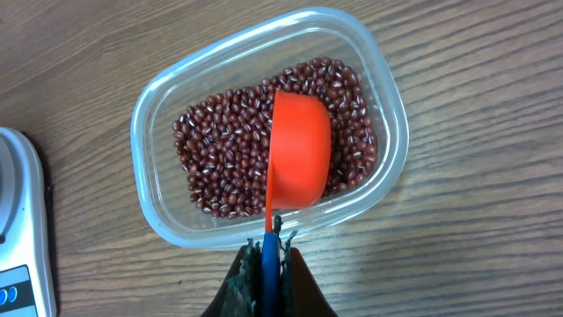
**The scale near (x=26, y=280) — how much sideways and how much up or down to line up?**
left by 24.3 centimetres and down by 14.9 centimetres

**fingertips to the scale near (x=26, y=280), forward component along the gripper's pointing direction only?**
12.5 centimetres

